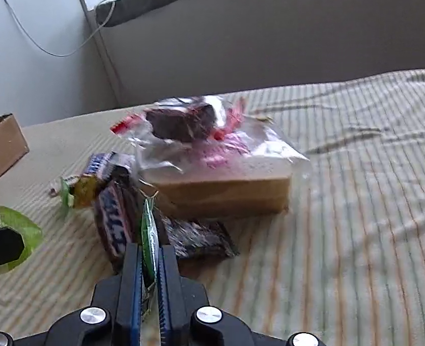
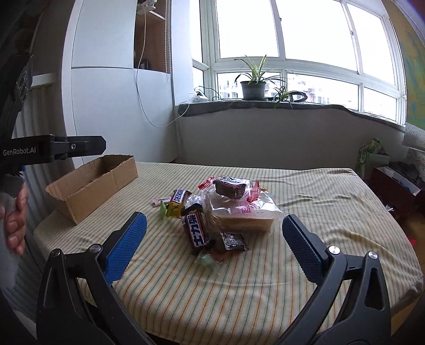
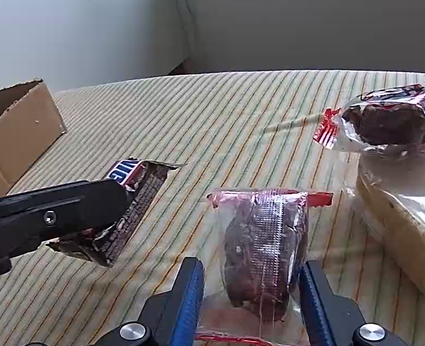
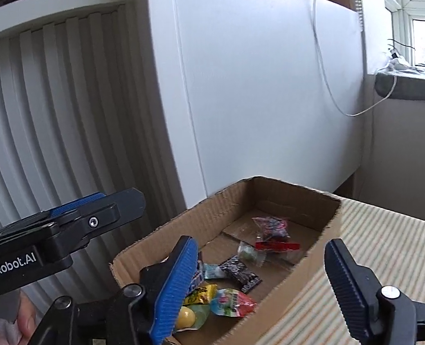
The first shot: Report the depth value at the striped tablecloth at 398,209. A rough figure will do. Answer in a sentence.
I'd say 7 inches.
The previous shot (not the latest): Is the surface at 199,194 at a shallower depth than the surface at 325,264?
no
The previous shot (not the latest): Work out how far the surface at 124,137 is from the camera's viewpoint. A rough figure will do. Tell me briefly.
Close to 12 inches.
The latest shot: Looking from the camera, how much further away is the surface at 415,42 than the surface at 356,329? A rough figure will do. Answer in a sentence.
The surface at 415,42 sits 34 inches further back.
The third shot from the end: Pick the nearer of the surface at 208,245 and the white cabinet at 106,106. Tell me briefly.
Should be the surface at 208,245.
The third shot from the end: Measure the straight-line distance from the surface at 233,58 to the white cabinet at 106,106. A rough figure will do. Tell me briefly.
Looks like 53 inches.
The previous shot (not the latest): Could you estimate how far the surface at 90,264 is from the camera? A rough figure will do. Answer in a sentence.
It's 7 inches away.
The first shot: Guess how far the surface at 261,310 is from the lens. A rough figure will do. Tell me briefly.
Roughly 6 inches.
